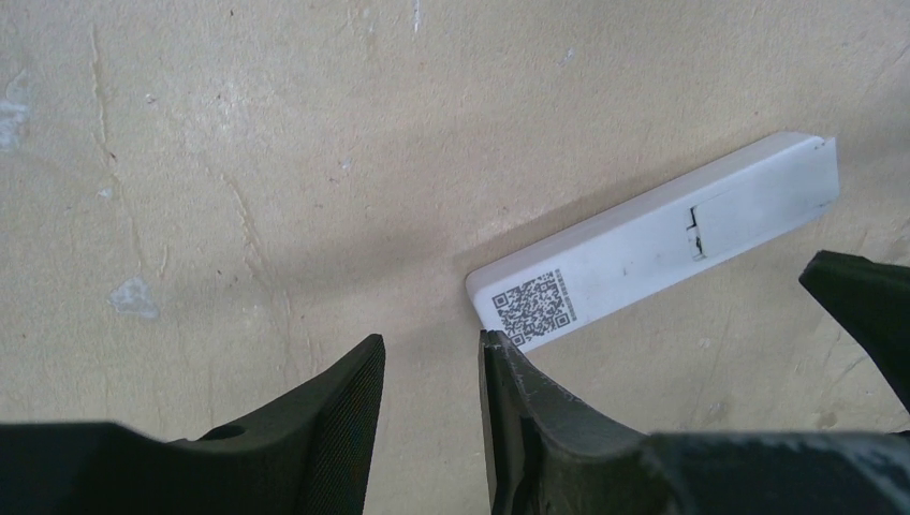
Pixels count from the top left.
Fingertips to the QR code, what's the distance? No need to be exact.
Answer:
About 2 inches
